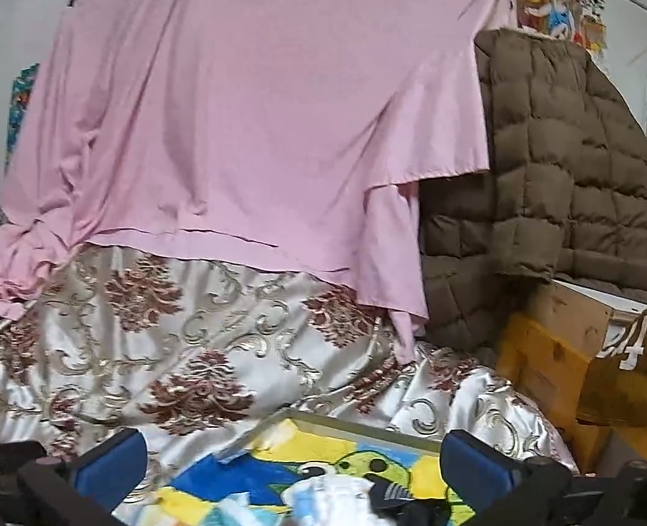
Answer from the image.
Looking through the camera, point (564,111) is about 68 cm away.
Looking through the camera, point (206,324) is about 74 cm away.
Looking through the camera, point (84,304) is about 73 cm away.
